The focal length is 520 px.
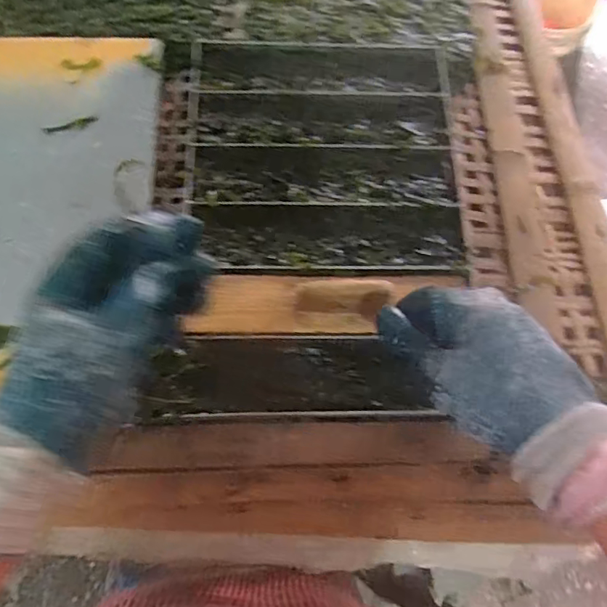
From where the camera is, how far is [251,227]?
43.9cm

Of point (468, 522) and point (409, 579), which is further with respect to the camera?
point (409, 579)

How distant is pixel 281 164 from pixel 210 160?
63mm

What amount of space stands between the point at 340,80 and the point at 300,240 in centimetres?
18.1

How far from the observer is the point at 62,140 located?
0.479m

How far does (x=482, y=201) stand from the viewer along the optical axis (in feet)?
1.652

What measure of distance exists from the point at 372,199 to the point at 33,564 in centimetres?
113.1

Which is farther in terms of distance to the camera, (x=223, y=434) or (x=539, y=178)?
(x=539, y=178)

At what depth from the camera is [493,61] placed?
57.1 centimetres

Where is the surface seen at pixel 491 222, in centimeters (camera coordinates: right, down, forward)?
(17.9, -7.7, 49.2)

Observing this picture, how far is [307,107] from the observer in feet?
1.616

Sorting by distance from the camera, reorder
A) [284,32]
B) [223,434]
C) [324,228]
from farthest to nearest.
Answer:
[284,32], [324,228], [223,434]

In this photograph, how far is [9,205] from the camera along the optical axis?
17.61 inches

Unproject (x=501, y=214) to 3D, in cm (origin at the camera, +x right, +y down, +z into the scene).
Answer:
(18.7, -8.4, 49.1)

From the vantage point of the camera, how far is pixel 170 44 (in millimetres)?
522

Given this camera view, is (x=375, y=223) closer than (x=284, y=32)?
Yes

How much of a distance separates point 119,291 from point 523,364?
21.9 centimetres

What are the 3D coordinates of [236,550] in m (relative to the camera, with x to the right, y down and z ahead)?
(-0.067, 0.247, 0.519)

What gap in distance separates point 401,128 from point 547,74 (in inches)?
9.18

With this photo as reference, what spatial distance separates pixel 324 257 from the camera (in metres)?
0.437

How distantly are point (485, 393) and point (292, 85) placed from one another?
35.4 centimetres

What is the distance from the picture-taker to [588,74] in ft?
5.960

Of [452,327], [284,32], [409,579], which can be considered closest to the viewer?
[452,327]
